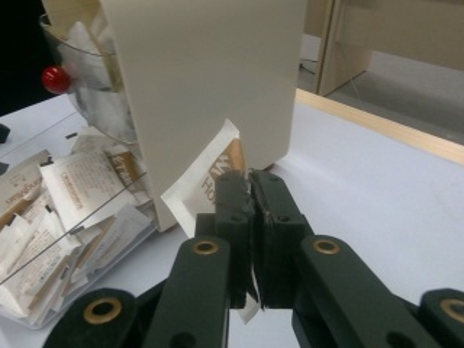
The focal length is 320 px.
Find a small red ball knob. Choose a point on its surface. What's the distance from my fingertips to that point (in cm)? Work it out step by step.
Where the fingertips would meet: pixel (241, 192), depth ≈ 11.2 cm
Small red ball knob: pixel (55, 79), depth ≈ 20.3 cm
Ahead = object depth − fingertip depth = 20.3 − 11.2 = 9.1 cm
Right of the fingertips ≈ -11.3 cm
Down from the fingertips ≈ -6.8 cm
Total distance = √(ahead² + right² + down²) = √(9.1² + (-11.3)² + (-6.8)²) = 16.0 cm
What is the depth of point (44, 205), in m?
0.243
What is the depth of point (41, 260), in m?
0.208
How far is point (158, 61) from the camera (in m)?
0.180
